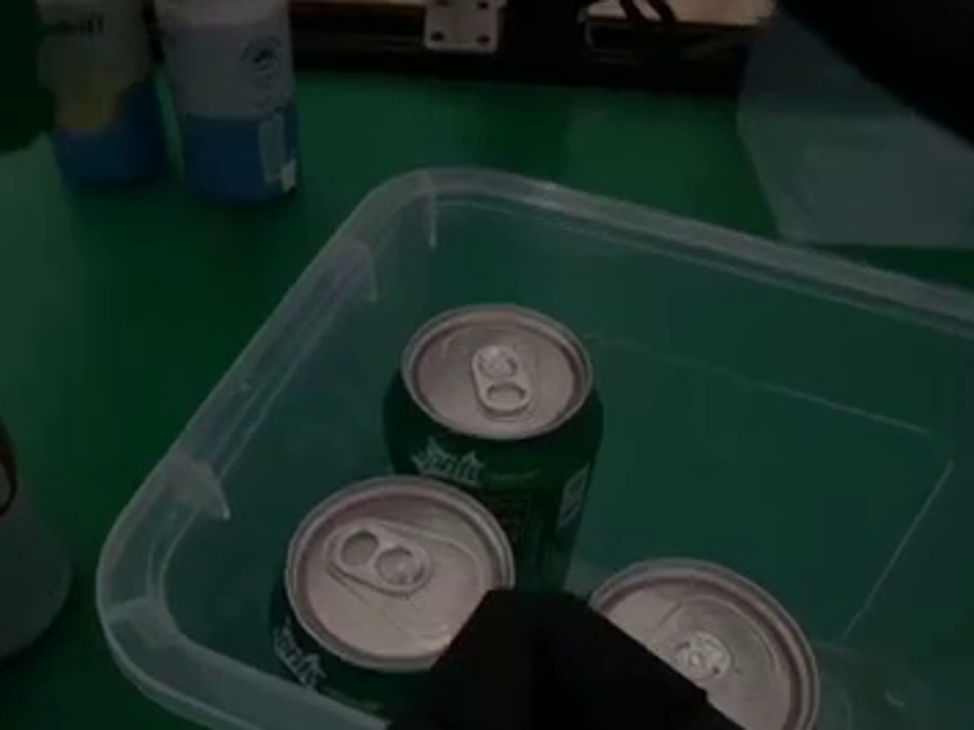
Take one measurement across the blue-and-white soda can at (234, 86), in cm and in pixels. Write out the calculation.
Actual size: about 6.1 cm
Edges: (174, 92), (292, 81)
Apparent size = sqrt((292 - 174)^2 + (92 - 81)^2) = 119 px
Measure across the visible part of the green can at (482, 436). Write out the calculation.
Actual size: about 6.0 cm
Edges: (385, 412), (593, 464)
Apparent size = sqrt((593 - 385)^2 + (464 - 412)^2) = 214 px
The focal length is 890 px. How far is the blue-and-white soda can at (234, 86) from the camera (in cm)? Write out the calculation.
Distance from the camera = focal length * actual size / apparent size = 890 * 6.1 / 119 = 45.6 cm
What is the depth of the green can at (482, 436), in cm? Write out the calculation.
Distance from the camera = focal length * actual size / apparent size = 890 * 6.0 / 214 = 25.0 cm
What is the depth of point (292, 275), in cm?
47.7
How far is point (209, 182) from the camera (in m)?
0.49
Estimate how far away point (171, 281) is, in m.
0.47
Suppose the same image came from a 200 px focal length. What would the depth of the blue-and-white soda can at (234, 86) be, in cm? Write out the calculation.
Distance from the camera = focal length * actual size / apparent size = 200 * 6.1 / 119 = 10.3 cm
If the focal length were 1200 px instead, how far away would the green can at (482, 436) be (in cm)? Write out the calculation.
Distance from the camera = focal length * actual size / apparent size = 1200 * 6.0 / 214 = 33.6 cm
